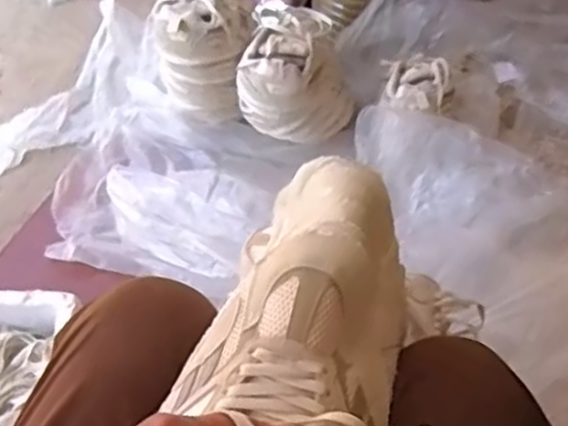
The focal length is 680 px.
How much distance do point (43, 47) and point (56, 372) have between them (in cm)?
111.2

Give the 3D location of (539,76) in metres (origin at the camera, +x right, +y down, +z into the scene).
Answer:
(0.463, -0.245, 1.218)

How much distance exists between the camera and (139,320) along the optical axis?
0.508m

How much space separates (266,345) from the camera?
430mm

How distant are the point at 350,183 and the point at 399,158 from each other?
0.546m

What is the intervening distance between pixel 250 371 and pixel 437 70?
0.762 metres

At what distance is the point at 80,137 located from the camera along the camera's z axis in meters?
1.279

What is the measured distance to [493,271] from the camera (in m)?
0.917

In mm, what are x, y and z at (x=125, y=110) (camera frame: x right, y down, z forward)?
(-260, -168, 1199)

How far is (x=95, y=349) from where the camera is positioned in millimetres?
500

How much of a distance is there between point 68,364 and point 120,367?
4.4cm

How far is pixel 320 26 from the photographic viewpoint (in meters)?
1.047

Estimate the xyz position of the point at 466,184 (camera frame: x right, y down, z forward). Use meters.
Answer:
(0.277, -0.042, 1.018)

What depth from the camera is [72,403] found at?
46.8 cm

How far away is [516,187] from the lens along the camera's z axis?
0.973 m

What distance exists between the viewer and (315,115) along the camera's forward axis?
1084mm

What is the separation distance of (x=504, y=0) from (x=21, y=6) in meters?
1.016
